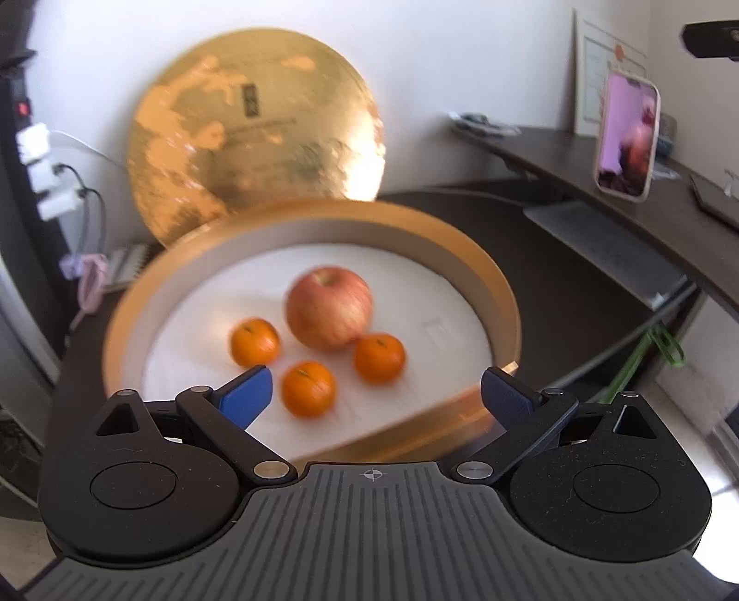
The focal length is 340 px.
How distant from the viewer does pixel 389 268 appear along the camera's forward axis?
0.435 m

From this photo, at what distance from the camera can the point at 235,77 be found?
15.01 inches

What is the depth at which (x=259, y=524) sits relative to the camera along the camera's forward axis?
0.045 meters

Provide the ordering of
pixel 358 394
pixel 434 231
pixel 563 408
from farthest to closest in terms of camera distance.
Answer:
pixel 434 231
pixel 358 394
pixel 563 408

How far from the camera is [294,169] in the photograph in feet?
1.482

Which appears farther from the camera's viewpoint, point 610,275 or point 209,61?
point 610,275

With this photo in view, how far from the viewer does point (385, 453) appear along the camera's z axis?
16.9cm

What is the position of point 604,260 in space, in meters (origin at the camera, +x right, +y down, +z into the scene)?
(0.382, -0.058, 0.489)

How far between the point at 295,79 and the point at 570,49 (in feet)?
2.157

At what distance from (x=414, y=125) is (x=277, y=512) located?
0.658 metres

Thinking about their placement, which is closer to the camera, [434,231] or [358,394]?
[358,394]

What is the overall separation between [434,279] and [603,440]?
0.359 metres

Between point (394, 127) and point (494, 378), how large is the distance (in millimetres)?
572

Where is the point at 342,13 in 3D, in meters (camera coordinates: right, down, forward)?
(-0.057, -0.460, 0.425)

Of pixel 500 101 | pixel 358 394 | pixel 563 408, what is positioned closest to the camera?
pixel 563 408

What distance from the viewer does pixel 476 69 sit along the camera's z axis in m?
0.554

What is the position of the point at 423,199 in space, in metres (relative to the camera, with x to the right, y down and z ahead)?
(0.088, -0.180, 0.636)

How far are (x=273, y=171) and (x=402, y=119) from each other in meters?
0.280

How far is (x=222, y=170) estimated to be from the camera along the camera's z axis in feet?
1.367

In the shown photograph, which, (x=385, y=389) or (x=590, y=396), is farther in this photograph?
(x=590, y=396)

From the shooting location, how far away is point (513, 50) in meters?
0.544

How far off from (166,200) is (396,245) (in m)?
0.323

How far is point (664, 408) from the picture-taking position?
888mm
